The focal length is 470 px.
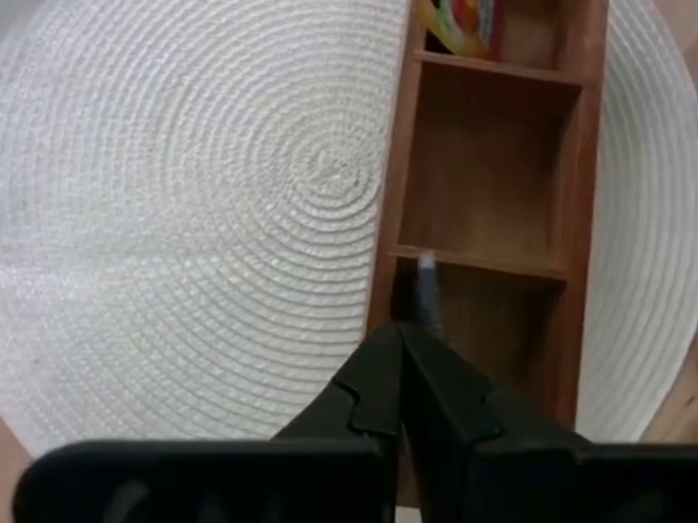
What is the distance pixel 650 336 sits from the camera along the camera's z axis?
21.5 cm

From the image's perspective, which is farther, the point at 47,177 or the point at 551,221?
the point at 47,177

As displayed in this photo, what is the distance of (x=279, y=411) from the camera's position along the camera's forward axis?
0.705 ft

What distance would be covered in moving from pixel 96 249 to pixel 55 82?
88mm

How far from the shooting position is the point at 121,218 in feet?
0.74

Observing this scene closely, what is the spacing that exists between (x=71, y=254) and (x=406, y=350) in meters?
0.20

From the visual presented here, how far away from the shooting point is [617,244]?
0.727 feet

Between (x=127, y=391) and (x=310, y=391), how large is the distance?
83 mm

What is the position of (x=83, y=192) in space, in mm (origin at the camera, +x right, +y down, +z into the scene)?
(-127, -33, 228)

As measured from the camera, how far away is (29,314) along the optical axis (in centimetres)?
22.0

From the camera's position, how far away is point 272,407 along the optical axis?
0.706ft

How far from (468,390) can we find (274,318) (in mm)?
158

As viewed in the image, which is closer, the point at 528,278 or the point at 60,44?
the point at 528,278

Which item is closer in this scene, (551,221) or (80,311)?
(551,221)

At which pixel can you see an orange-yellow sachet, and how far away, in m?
(464, 28), 0.198 m

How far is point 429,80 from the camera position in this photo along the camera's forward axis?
19.4 cm

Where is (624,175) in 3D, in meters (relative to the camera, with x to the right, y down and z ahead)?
(0.135, -0.043, 0.226)

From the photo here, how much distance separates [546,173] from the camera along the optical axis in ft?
0.69
